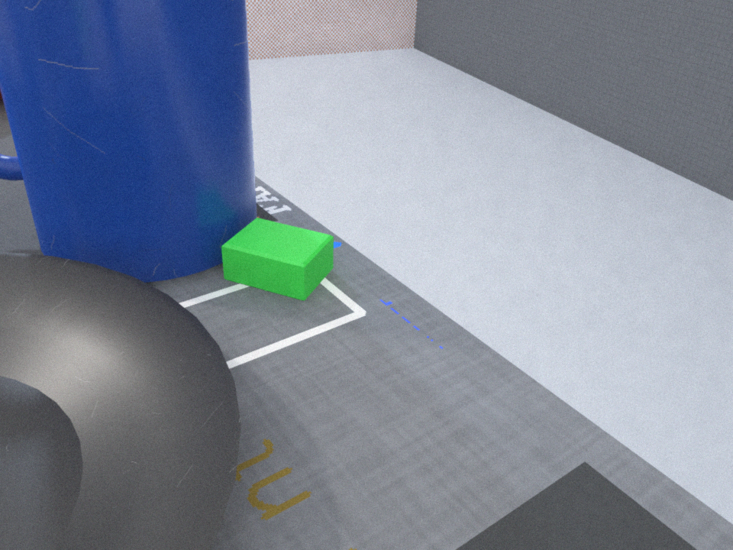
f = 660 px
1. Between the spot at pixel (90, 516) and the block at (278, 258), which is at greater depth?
the block at (278, 258)
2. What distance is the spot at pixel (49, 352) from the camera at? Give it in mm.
202 mm
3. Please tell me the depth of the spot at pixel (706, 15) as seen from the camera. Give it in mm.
2316 mm
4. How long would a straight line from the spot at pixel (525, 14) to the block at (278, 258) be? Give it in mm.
3266 mm
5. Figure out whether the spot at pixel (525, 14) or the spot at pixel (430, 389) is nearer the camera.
the spot at pixel (430, 389)
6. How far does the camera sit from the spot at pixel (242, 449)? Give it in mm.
183 mm
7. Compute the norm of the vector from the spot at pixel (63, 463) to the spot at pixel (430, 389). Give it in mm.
106 mm
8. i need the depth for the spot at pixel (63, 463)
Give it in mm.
171 mm
